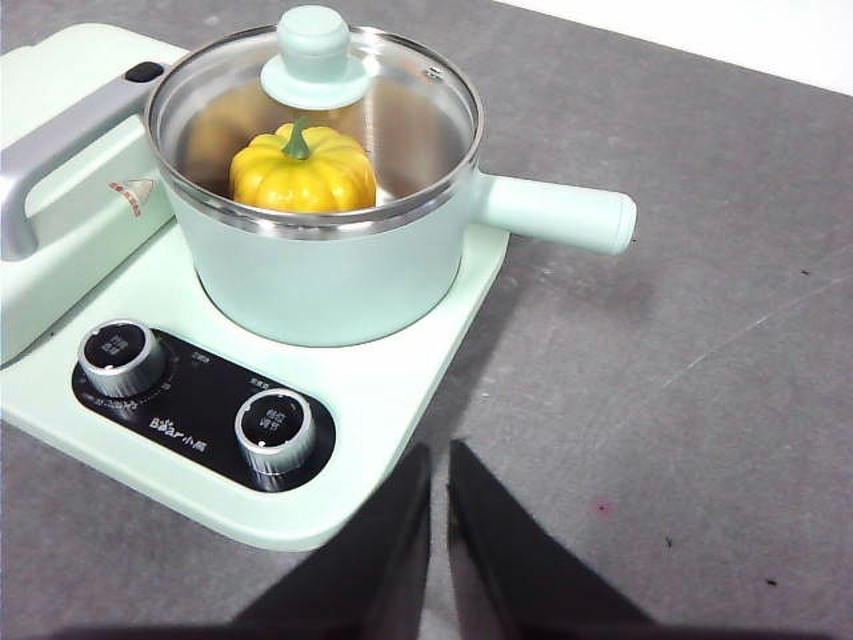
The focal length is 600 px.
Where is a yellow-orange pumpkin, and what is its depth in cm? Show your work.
Location: (303, 172)
Edge pixels: (229, 166), (372, 166)
Span in pixels = 372 - 229 = 143 px
Actual span ≈ 7.7 cm
Distance = focal length × actual span / span in pixels = 600 × 7.7 / 143 = 32.3 cm
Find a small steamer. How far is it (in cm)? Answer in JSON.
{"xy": [335, 274], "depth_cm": 27.1}
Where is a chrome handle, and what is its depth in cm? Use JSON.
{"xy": [53, 152], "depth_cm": 28.7}
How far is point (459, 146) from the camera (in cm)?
30.4
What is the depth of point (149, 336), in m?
0.285
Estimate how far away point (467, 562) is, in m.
0.094
